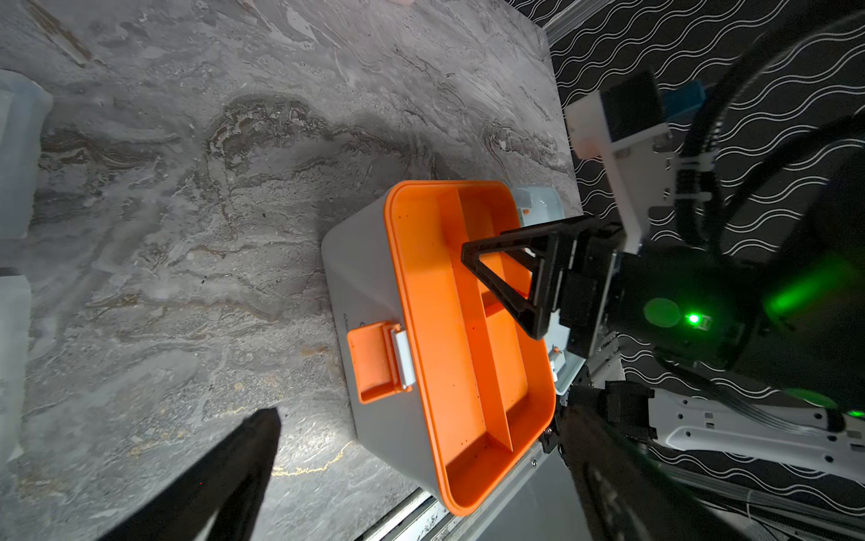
TCP lateral offset to the orange tray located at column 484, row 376	right 0.051 metres
forward distance from the fingertips along the approach axis to the orange tray	0.125 metres
